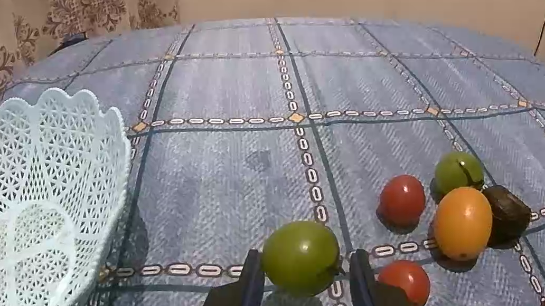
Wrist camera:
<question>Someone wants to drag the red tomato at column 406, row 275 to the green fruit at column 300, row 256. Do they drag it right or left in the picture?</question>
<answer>left</answer>
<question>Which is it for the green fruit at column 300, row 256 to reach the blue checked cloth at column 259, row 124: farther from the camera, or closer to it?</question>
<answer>farther</answer>
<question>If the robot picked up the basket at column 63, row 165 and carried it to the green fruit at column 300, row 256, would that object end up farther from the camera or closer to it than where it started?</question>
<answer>closer</answer>
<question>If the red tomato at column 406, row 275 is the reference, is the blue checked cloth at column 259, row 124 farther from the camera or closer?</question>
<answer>farther</answer>
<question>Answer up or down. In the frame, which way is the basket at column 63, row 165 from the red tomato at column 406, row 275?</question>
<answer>up</answer>
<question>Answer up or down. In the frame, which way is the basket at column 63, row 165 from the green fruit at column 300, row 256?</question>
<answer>up</answer>
